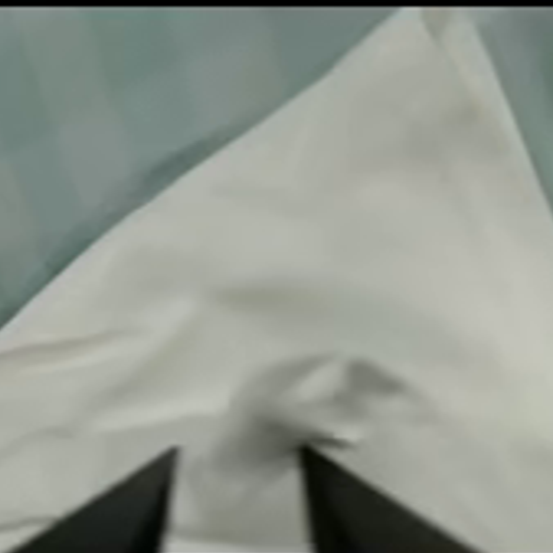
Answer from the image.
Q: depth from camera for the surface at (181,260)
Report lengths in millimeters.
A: 294 mm
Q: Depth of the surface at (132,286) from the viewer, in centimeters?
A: 31.7 cm
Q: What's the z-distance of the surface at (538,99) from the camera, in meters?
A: 0.196 m
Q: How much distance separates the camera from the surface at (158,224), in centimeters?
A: 29.4 cm
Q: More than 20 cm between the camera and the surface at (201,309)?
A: yes
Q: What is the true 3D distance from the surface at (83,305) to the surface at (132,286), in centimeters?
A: 3.8 cm
